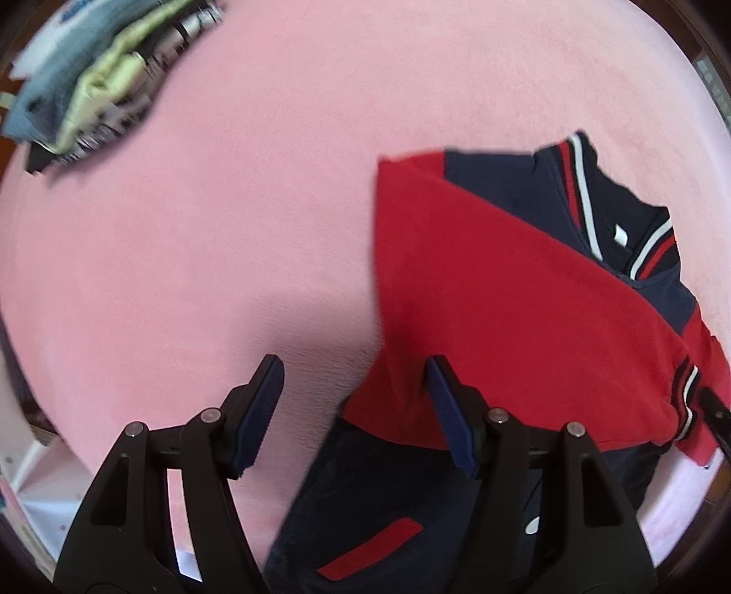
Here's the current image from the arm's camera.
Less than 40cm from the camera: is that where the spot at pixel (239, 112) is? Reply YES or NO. YES
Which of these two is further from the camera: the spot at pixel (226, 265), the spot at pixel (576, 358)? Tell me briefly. I'd go with the spot at pixel (226, 265).
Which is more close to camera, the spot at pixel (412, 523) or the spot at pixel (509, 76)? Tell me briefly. Pretty sure it's the spot at pixel (412, 523).
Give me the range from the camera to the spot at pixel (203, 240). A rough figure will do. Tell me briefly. It's roughly 16cm from the lens.
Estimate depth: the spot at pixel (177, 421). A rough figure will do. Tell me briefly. 15cm, roughly.
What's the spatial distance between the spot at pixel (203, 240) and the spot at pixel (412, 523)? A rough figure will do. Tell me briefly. Roughly 22cm.
